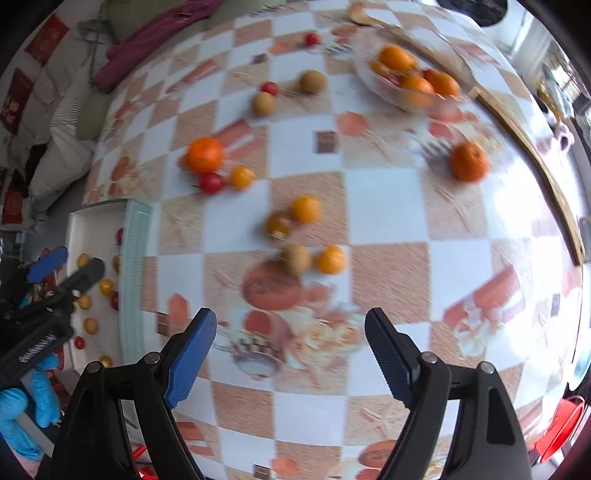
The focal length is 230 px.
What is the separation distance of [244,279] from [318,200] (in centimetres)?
9.0

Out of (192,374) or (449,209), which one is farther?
(449,209)

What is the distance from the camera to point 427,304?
15.3cm

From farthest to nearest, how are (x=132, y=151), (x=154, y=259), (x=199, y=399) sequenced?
(x=132, y=151) > (x=154, y=259) > (x=199, y=399)

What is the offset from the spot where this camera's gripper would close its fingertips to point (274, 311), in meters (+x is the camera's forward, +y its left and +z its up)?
(0.053, 0.014, -0.012)

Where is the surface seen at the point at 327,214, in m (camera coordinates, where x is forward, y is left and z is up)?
(0.179, -0.030, 0.030)

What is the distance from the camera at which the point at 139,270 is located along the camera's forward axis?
217 mm

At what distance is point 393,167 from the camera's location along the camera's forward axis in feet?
0.55

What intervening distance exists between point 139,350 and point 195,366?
0.654ft

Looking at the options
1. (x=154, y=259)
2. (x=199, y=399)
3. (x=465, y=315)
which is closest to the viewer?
(x=465, y=315)

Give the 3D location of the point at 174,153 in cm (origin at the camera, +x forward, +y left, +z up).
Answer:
(23.0, 13.8, 11.9)

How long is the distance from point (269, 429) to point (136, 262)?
22.5 cm

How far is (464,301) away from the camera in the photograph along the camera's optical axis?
0.14 meters

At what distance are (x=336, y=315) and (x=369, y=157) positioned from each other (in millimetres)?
133

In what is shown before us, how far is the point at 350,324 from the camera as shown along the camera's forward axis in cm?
16.7

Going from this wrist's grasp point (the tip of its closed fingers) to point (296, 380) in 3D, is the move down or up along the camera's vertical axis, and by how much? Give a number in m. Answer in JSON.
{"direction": "down", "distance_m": 0.073}

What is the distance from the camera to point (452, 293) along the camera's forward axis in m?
0.15

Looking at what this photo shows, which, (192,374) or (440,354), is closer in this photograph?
(192,374)

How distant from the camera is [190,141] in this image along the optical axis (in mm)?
225

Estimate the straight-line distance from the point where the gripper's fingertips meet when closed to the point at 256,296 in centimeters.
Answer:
6.5

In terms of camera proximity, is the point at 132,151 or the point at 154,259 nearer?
the point at 154,259

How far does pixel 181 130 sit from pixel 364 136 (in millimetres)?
216

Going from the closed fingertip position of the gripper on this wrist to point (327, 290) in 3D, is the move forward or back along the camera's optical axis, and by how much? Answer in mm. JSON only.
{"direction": "forward", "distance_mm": 45}

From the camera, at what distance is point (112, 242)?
243 millimetres

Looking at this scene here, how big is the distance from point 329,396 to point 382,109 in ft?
0.87

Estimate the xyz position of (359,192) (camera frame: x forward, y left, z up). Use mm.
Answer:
(174, -57, 48)

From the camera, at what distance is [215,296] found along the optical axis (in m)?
0.20
